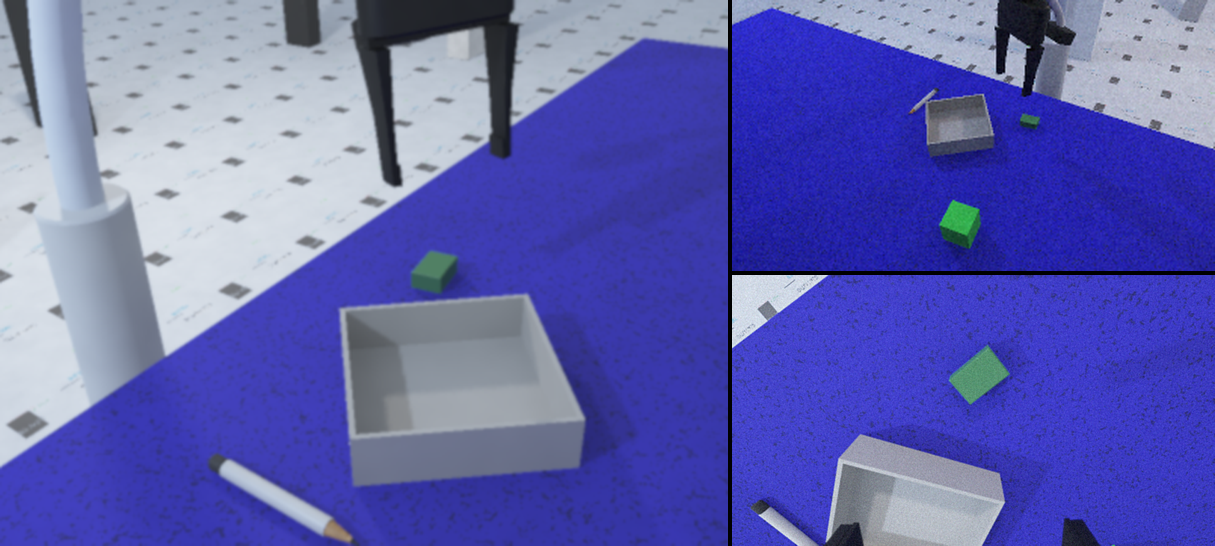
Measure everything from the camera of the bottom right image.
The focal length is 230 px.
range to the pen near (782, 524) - 9.2 inches
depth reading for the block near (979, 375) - 6.6 inches
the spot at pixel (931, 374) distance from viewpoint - 7.2 inches
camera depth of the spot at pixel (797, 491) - 8.9 inches
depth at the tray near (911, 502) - 9.1 inches
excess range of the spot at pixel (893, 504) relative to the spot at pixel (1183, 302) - 2.6 inches
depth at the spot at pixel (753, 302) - 27.6 inches
